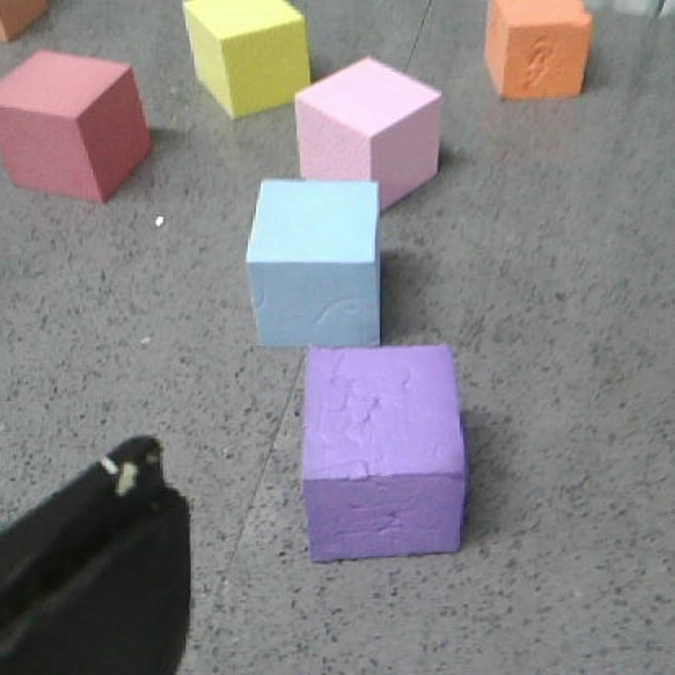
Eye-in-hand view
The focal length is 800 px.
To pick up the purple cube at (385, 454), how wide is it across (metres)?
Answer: Around 0.057 m, I'd say.
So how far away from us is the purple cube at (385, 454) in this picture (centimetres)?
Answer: Approximately 28.7 cm.
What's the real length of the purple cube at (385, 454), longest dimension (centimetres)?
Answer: I make the purple cube at (385, 454) about 8.0 cm.
